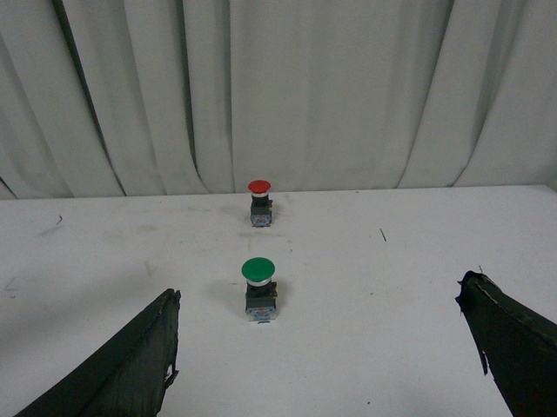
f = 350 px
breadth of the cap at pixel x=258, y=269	3.7 cm
